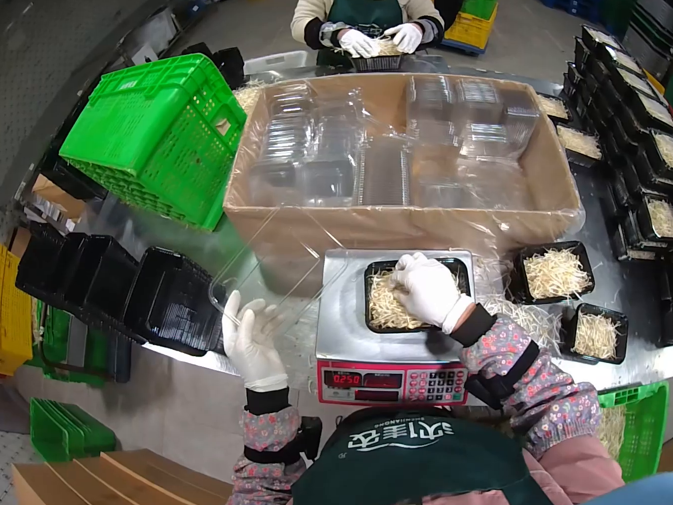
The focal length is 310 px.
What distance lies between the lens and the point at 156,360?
1.368m

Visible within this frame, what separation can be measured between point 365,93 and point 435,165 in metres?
0.276

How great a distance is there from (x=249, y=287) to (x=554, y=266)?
2.271ft

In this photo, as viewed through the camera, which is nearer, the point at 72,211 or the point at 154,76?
the point at 154,76

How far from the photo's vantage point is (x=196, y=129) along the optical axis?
634mm

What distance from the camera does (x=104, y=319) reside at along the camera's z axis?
0.520 metres

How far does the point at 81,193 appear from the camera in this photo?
2.814 ft

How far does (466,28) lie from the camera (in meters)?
1.813

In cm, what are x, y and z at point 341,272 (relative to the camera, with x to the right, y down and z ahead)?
(1.0, 3.9, 59.6)

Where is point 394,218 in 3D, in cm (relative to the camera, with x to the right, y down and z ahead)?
(10.4, -6.1, 54.2)

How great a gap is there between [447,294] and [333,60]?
1.045 m

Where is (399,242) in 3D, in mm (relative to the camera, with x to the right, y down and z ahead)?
(129, -20, 615)

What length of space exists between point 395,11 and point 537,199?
2.542 ft

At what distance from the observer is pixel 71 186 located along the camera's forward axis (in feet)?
2.645

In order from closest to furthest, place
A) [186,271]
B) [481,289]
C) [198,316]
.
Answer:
[186,271] → [198,316] → [481,289]

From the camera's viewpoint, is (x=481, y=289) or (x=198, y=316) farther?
(x=481, y=289)

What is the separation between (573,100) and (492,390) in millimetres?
1099

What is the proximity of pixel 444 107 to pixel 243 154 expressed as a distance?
495 millimetres

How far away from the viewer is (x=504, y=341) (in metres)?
0.337

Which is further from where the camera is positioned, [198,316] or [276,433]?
[198,316]

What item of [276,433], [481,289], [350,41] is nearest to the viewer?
[276,433]

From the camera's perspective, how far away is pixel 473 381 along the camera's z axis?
1.293ft

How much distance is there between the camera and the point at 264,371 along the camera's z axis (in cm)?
36.3
